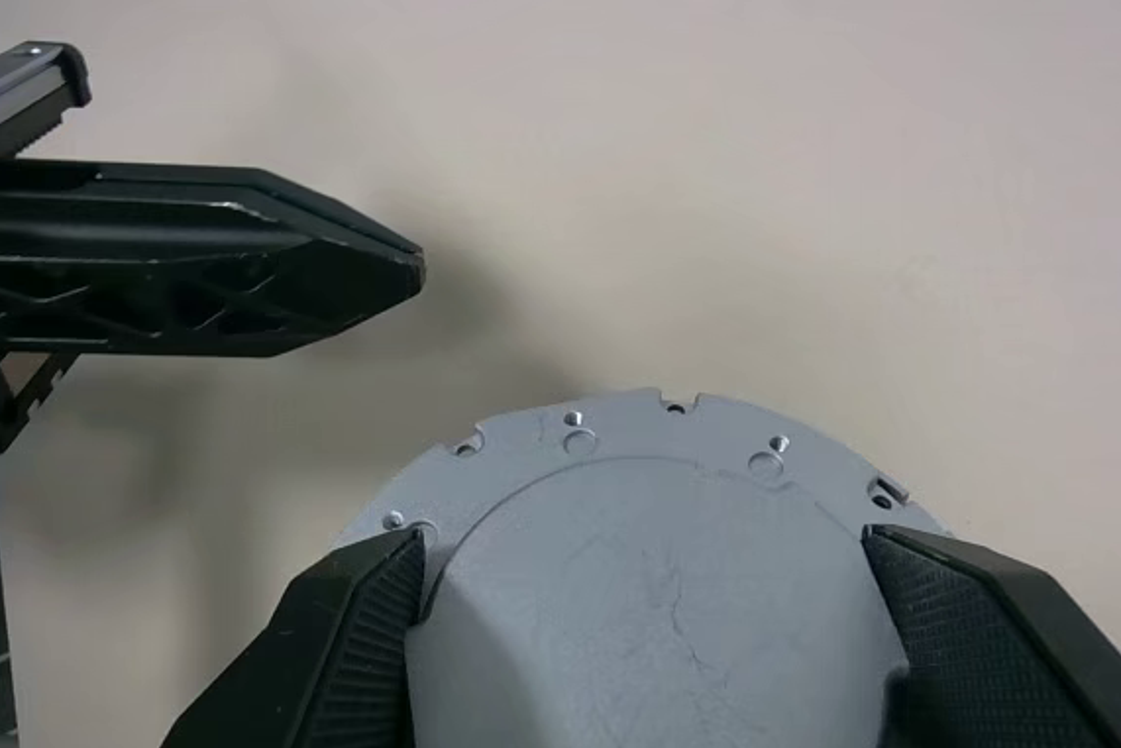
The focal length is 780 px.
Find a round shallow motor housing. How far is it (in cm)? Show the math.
Pixel: (652, 654)
Edges: (430, 596), (884, 710)
Size in the image = sqrt((884 - 430)^2 + (710 - 596)^2) = 468 px
True size ≈ 5.3 cm
Depth = focal length * true size / size in the image = 780 * 5.3 / 468 = 8.8 cm
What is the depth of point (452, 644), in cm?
9.0
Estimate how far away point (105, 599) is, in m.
0.156
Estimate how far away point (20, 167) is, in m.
0.120
